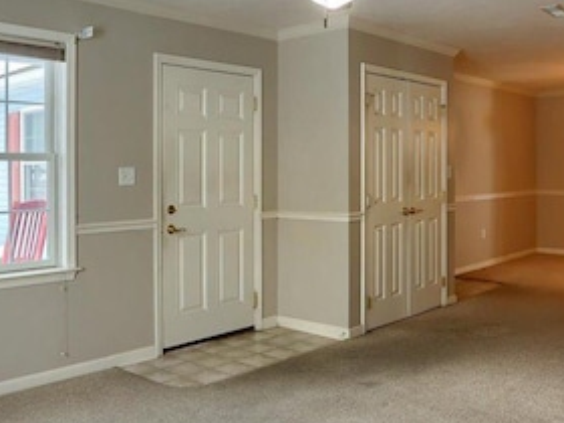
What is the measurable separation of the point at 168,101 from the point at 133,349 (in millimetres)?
1689

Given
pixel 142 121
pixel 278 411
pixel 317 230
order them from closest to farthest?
pixel 278 411, pixel 142 121, pixel 317 230

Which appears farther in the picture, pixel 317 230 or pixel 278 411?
pixel 317 230

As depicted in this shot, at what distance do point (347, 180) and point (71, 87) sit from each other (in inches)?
82.2

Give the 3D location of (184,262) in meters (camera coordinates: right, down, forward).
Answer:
(-0.70, 0.36, 4.70)

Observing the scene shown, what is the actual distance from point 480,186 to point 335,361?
454 cm

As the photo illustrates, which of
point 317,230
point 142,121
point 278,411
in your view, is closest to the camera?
point 278,411

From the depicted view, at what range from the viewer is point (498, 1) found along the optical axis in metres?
4.28

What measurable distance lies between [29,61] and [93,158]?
69cm

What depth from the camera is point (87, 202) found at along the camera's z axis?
13.4ft

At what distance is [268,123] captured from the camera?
5230 mm

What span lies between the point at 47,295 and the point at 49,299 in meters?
0.03

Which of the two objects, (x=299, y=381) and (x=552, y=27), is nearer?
(x=299, y=381)

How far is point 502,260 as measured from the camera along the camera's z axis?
8712 millimetres

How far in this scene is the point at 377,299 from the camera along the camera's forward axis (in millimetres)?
5305

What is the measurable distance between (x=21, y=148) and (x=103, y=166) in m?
0.52

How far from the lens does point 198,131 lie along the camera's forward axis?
4.74 meters

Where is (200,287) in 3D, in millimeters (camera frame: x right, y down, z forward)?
(-599, 545, 4828)

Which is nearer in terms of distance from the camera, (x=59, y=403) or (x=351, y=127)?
(x=59, y=403)

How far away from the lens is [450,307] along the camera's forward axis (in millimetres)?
6071

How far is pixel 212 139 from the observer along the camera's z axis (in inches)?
190

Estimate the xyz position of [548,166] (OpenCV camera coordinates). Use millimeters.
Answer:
(3843, -666, 9460)

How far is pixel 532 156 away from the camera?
946 centimetres
